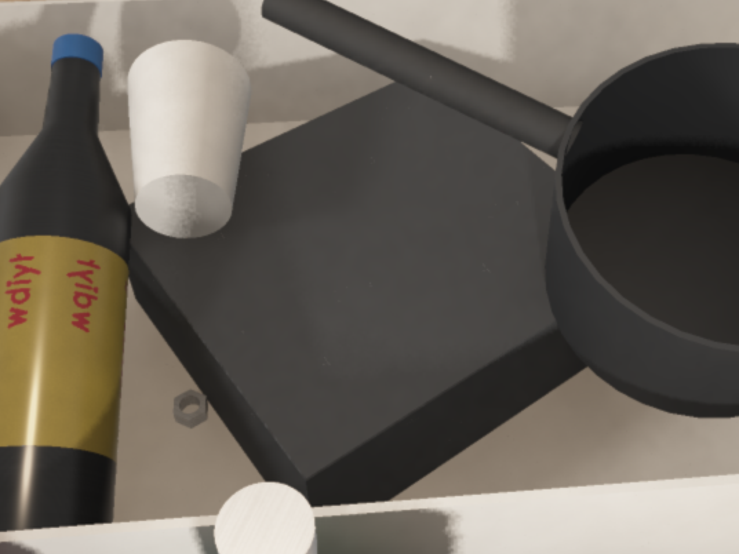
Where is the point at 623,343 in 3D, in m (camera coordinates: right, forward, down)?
(0.121, 0.432, 0.032)

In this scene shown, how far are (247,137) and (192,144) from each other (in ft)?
0.71

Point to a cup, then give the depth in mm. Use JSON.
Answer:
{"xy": [186, 135], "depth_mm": 514}

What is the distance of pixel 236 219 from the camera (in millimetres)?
552

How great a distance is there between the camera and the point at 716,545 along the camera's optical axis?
1.504 ft

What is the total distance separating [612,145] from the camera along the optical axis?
514 mm

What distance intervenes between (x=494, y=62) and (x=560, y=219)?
312mm

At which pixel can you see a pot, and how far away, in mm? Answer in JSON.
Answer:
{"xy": [695, 208], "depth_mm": 523}

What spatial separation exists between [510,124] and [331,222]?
141 millimetres

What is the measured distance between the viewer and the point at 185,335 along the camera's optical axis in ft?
1.74

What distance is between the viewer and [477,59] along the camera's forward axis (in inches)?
27.72

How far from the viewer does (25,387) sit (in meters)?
0.44

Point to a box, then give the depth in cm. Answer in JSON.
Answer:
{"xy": [366, 296], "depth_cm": 51.4}

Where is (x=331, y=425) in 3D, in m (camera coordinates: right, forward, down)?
(-0.019, 0.461, 0.075)

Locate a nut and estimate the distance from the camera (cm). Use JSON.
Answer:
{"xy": [190, 400], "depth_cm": 56.4}

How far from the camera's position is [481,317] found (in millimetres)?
504

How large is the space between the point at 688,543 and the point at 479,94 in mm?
247

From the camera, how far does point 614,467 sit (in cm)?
53.9
